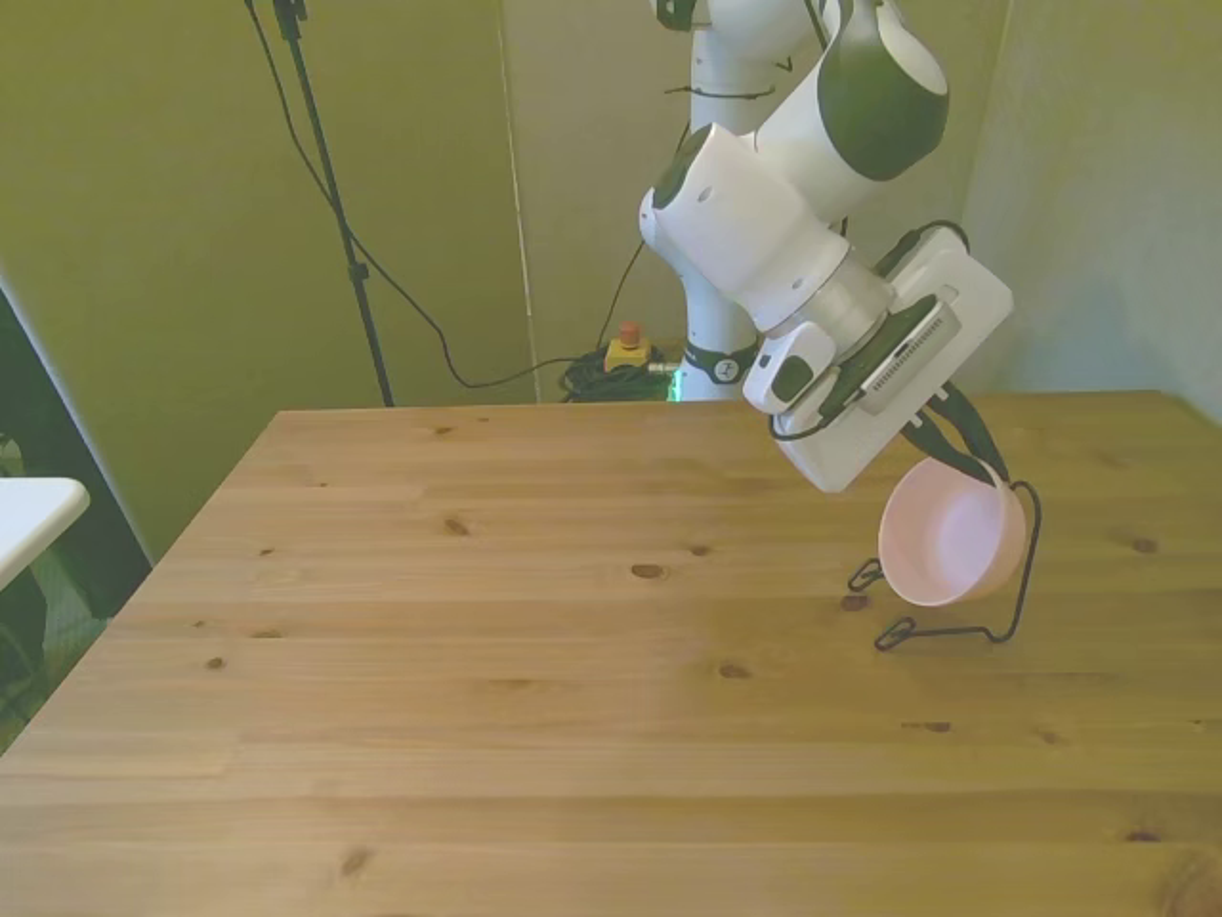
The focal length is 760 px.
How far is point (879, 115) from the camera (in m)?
0.485
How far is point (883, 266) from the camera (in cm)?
54.8
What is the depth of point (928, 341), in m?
0.547
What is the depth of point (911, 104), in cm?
48.4
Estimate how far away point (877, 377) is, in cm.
55.0
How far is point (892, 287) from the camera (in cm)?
54.7
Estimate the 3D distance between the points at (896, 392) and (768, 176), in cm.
18.0
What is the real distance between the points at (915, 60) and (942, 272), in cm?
14.0
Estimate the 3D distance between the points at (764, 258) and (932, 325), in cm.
14.0
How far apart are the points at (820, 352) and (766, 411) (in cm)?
5.5
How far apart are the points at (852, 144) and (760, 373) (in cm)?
16.5
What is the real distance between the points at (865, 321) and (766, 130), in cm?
16.3
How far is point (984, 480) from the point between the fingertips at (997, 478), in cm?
2.0
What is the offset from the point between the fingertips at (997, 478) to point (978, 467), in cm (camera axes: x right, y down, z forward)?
-2.2, -0.9, -1.4
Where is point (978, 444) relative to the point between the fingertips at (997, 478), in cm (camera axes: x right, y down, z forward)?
-2.3, -2.6, -1.8
